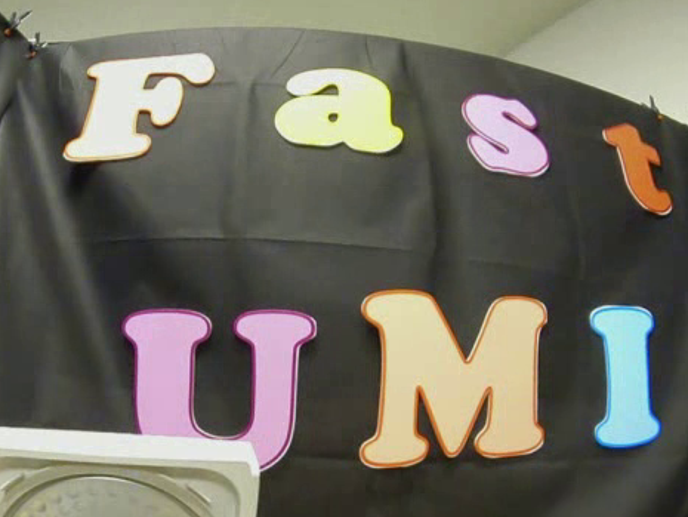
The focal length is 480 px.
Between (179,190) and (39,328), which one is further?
(179,190)

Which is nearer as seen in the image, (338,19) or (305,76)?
(305,76)

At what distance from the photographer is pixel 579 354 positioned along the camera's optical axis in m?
0.753

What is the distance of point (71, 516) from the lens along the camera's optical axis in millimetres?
249

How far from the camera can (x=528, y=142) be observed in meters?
0.872

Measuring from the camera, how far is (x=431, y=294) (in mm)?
734

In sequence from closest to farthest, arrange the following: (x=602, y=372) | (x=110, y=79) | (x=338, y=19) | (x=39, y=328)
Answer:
1. (x=39, y=328)
2. (x=602, y=372)
3. (x=110, y=79)
4. (x=338, y=19)

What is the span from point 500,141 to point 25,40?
3.400 ft

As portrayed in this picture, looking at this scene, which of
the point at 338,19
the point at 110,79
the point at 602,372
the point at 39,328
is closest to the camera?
the point at 39,328

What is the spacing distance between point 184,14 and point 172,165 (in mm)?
538

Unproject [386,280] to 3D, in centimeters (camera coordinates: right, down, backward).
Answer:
(6.6, 3.7, -73.2)

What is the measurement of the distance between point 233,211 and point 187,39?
19.94 inches

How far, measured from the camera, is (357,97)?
85.5 cm

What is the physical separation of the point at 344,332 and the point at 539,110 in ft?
2.275

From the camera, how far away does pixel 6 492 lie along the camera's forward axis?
9.13 inches

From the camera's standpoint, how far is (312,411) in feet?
2.168

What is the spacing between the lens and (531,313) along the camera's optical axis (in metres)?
0.752

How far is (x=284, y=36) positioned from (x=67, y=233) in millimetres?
638

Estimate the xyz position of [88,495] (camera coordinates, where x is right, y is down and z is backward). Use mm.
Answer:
(-175, 184, -254)

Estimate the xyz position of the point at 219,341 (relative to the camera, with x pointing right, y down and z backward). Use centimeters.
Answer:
(-18.7, 14.1, -68.5)

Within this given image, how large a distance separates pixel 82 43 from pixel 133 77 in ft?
0.738

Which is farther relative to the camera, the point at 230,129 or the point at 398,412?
the point at 230,129

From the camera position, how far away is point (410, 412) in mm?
671
